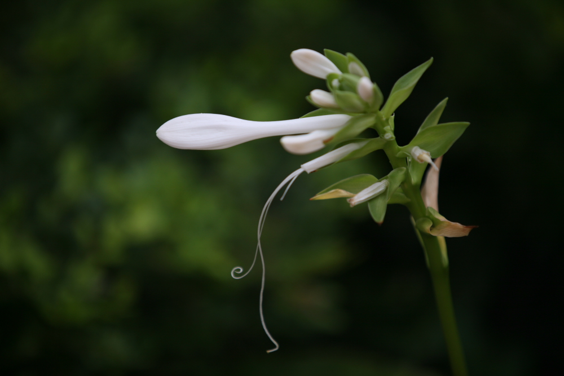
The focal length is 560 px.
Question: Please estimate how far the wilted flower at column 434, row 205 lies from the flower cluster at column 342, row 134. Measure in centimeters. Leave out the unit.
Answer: 8.3

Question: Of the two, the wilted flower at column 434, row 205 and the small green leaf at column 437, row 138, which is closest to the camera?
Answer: small green leaf

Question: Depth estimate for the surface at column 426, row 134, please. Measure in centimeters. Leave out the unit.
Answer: 25.2

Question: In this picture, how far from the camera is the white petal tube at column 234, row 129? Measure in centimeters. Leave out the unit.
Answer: 26.5

